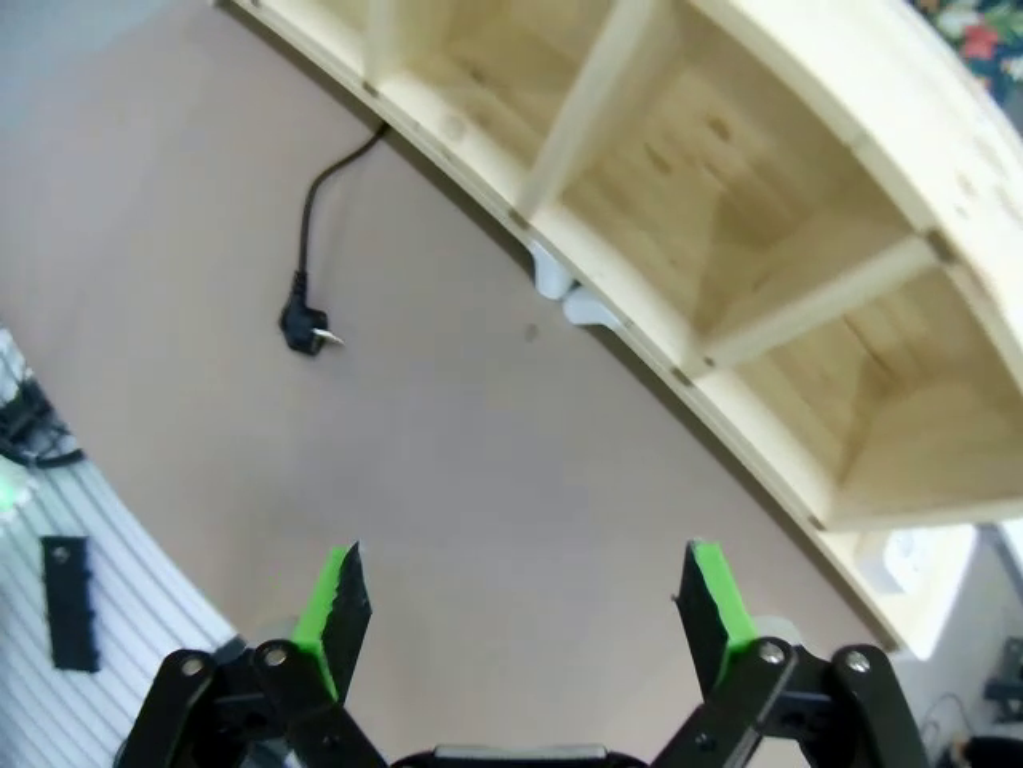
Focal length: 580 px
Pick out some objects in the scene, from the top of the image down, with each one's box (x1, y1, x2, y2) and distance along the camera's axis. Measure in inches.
wooden shelf: [233, 0, 1023, 653]; 18.2 in
white plastic part: [527, 242, 574, 301]; 19.8 in
black power plug: [278, 270, 344, 357]; 17.3 in
white plastic part: [563, 286, 623, 331]; 19.8 in
white power socket: [857, 528, 935, 594]; 18.0 in
black plastic strip: [40, 536, 99, 674]; 18.3 in

